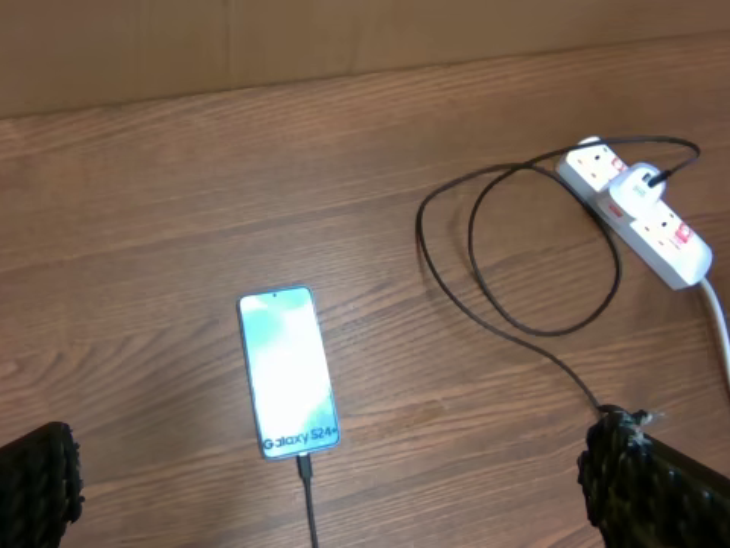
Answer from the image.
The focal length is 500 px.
Find the depth of the point at (x=17, y=151). In cm, please. Reply in plain English.
It's 48 cm away.
Can you tell how far the point at (x=505, y=117) is from the camera in cm? Reply in plain English.
Depth: 63 cm.
How far into the scene is the point at (x=113, y=131), counting from the camera in cm? Reply in plain English.
It's about 51 cm away.
Guess how far the point at (x=64, y=315) is from the lens. In cm, please. Reply in plain English.
The camera is 44 cm from the point at (x=64, y=315).
How much distance separates the camera from the point at (x=300, y=431) in cm? Reply in plain English.
46 cm.
From the camera, how far is the point at (x=166, y=50) in cm? Reply in plain English.
Somewhere near 47 cm.
So how far away from us is the point at (x=432, y=461) in this picture in cm? Reply in plain English.
Roughly 49 cm.
